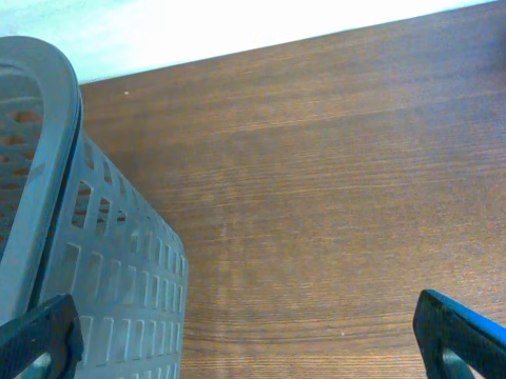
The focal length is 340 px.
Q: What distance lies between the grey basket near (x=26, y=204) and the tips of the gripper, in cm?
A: ~11.1 centimeters
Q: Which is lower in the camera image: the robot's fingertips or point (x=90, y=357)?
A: point (x=90, y=357)
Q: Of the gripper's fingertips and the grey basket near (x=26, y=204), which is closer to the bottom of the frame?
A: the gripper's fingertips
